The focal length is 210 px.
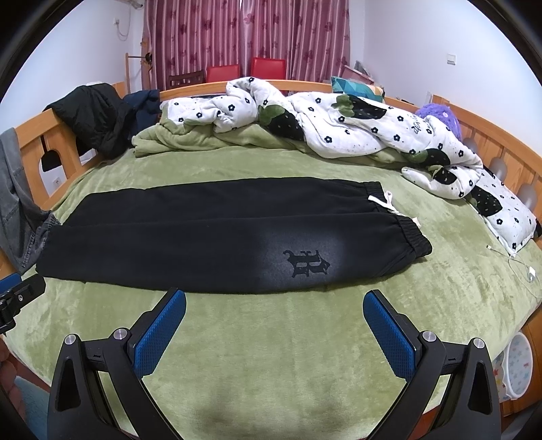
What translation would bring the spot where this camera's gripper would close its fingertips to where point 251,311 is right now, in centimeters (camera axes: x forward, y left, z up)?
(15.3, 3.4, -7.9)

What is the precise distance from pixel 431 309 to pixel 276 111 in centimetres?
74.1

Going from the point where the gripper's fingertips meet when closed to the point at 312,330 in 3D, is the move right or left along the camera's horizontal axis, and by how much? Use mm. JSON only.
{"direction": "right", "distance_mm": 51}

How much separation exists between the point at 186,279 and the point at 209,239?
0.284ft

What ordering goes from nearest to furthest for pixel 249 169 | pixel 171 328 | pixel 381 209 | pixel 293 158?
pixel 171 328 → pixel 381 209 → pixel 249 169 → pixel 293 158

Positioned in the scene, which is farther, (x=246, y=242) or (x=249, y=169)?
(x=249, y=169)

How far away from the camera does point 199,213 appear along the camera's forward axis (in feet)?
1.453

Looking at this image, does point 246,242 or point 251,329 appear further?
point 246,242

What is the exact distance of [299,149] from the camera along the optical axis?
728 mm

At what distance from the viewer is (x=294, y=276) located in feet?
1.016

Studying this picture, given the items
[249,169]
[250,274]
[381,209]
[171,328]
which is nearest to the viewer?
[171,328]

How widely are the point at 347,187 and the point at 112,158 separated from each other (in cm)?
101.8

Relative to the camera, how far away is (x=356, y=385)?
0.647 ft

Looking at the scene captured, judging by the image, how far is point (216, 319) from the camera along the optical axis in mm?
268

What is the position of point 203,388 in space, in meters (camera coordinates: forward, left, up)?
(0.191, 0.087, -0.193)

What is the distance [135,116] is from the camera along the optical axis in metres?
0.770

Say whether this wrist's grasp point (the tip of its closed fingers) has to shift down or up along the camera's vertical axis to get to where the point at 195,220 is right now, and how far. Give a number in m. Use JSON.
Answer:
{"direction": "up", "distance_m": 0.056}

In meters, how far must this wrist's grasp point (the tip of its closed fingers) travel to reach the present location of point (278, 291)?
0.189

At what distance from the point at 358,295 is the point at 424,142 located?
64.4 cm

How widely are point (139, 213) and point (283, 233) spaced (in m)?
0.361

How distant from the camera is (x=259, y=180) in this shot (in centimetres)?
53.7

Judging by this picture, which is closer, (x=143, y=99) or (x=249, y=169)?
(x=249, y=169)

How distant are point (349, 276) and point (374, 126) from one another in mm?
589

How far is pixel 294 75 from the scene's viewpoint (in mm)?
1844

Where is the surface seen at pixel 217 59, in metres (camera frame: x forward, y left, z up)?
(1.612, 0.604, 1.822)

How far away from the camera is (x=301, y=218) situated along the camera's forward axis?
1.300 feet

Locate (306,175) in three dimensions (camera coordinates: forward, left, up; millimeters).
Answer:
(585, -90, 160)
